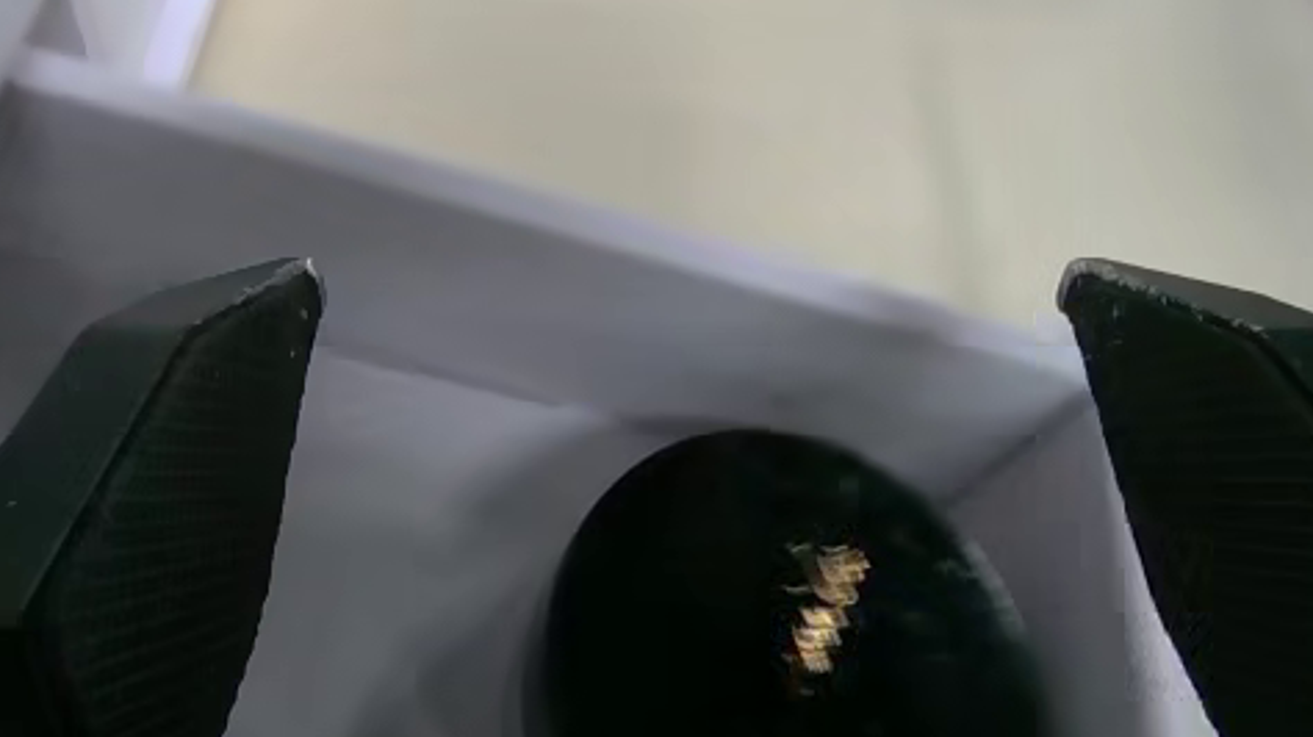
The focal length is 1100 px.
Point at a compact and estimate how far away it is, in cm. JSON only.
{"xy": [774, 685], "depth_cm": 9.5}
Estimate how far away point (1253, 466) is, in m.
0.068
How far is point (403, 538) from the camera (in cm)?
13.4
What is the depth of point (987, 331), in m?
0.122
